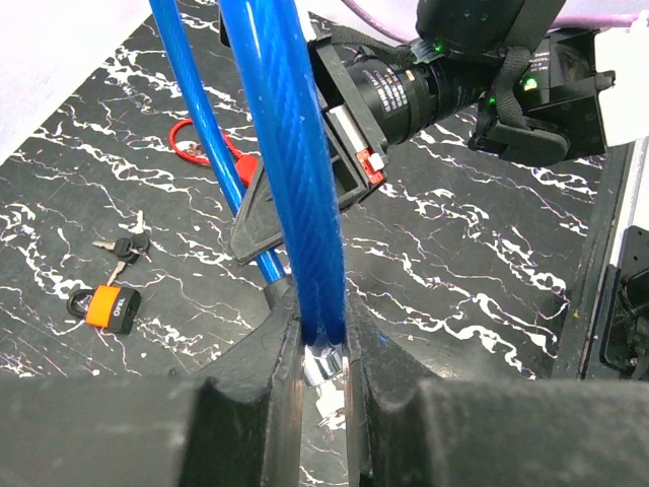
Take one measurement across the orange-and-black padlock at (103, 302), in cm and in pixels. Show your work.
True size ~ 4.4 cm
Opposite edges: (96, 327), (108, 286)
Size in pixels = sqrt((108 - 96)**2 + (327 - 286)**2) = 43 px
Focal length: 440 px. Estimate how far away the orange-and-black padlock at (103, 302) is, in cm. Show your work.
Distance = focal length * true size / size in pixels = 440 * 4.4 / 43 = 45.0 cm
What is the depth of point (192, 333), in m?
0.475
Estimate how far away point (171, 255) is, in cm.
50.9
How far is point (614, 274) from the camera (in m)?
0.551
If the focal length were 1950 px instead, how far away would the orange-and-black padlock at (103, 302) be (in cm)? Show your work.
Distance = focal length * true size / size in pixels = 1950 * 4.4 / 43 = 199.5 cm
